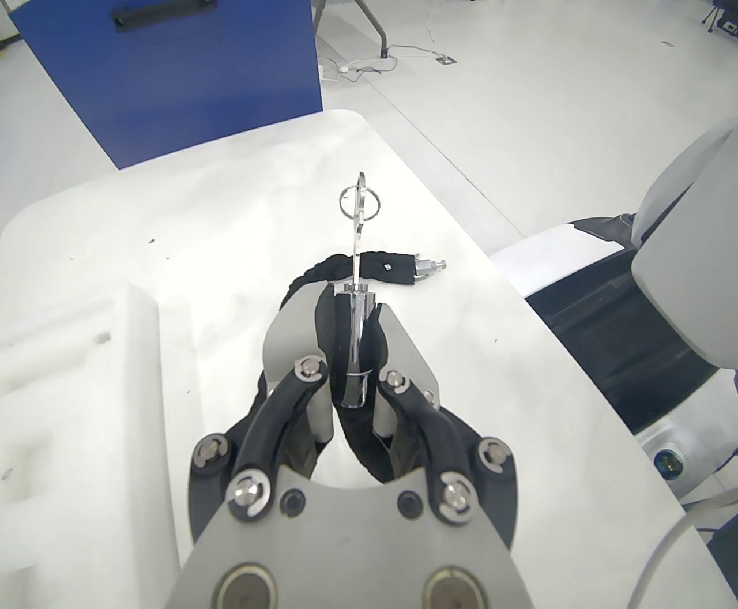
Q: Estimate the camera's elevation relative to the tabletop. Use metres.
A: The camera is 0.243 m above the tabletop.
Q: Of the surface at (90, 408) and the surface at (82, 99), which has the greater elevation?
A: The one that's higher is the surface at (82, 99).
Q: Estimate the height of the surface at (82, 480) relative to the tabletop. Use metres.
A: Measured up from the tabletop, the surface at (82, 480) is at 0.033 m.
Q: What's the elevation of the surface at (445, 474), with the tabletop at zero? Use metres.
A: Relative to the tabletop, the height of the surface at (445, 474) is 0.172 m.
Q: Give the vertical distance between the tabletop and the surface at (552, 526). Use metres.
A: Relative to the tabletop, the height of the surface at (552, 526) is 0.000 m.
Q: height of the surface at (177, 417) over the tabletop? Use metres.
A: Relative to the tabletop, the height of the surface at (177, 417) is 0.000 m.
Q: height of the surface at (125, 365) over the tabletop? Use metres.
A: Relative to the tabletop, the height of the surface at (125, 365) is 0.033 m.
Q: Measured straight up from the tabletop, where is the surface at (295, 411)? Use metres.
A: Measured up from the tabletop, the surface at (295, 411) is at 0.163 m.
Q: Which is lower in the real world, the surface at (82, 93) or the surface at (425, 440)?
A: Of the surface at (82, 93) and the surface at (425, 440), the surface at (82, 93) is lower.
